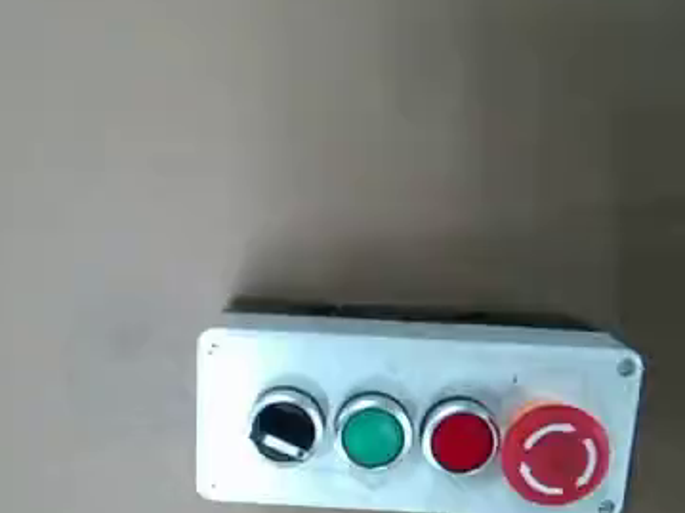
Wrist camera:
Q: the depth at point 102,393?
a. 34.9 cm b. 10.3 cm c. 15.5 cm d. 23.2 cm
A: a.
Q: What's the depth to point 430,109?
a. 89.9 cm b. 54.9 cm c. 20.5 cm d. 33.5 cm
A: d.
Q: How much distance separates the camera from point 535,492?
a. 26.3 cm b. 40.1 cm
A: a.
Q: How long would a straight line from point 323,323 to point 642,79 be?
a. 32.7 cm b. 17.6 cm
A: b.
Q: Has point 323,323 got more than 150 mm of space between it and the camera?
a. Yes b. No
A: a.
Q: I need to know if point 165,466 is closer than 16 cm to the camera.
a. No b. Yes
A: a.
